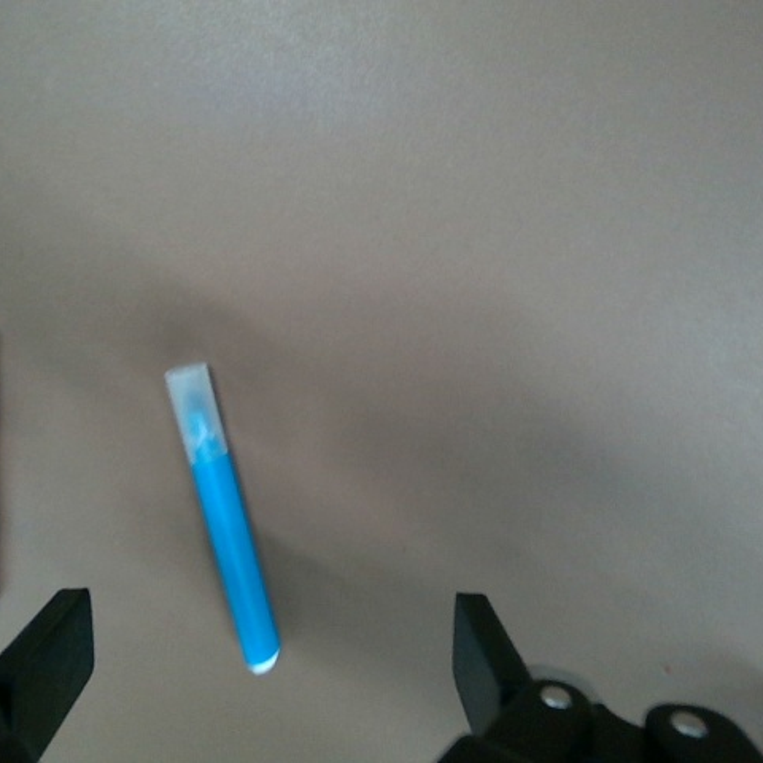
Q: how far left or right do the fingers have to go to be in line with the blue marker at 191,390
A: Left by 3.6 cm
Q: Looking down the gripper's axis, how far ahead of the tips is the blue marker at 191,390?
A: 7.1 cm
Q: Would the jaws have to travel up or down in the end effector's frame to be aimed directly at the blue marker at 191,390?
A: Up
